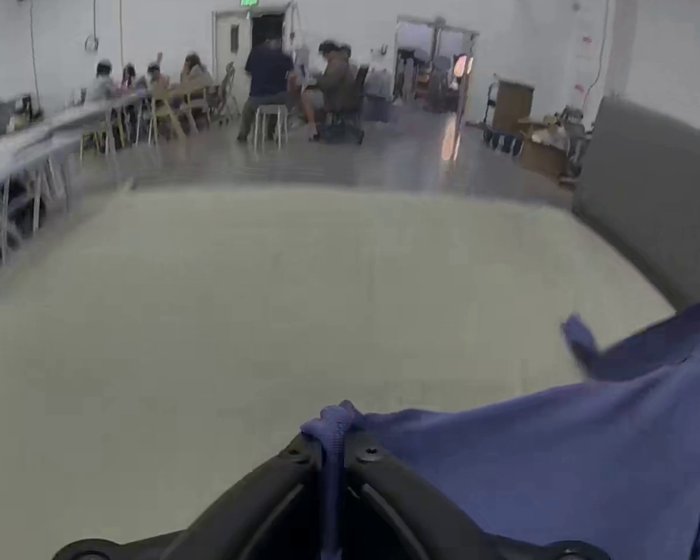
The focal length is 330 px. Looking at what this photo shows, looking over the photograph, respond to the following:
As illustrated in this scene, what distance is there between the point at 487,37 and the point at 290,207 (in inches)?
286.77

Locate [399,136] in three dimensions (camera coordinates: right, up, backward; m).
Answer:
(0.759, 2.133, -4.679)

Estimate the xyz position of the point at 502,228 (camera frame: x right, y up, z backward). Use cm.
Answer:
(48.0, 16.0, -97.7)

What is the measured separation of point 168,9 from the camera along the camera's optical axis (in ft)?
14.212

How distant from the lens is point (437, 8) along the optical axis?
5060 mm

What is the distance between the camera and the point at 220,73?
17.655 ft

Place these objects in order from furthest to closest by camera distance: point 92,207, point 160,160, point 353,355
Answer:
point 160,160
point 92,207
point 353,355

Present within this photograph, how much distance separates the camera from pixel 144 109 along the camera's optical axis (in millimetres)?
3725

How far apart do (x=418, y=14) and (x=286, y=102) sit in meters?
4.215

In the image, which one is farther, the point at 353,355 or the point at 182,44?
the point at 182,44

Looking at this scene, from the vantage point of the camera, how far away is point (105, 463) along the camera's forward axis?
1.027ft

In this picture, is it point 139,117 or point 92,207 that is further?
point 139,117

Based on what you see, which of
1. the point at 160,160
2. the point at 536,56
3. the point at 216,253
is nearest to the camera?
the point at 216,253

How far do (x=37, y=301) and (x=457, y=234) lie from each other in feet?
3.549

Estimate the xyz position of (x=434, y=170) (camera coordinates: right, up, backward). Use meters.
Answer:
(0.895, 1.139, -3.321)

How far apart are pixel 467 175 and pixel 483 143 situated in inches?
99.11

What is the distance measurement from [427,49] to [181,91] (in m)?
4.801

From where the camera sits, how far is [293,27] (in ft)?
16.622

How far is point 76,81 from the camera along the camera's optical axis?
4.604 meters

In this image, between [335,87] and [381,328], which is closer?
[381,328]

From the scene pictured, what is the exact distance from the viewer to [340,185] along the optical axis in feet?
8.639

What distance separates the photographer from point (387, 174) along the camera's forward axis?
3043 millimetres

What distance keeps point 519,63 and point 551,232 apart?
728.9 centimetres
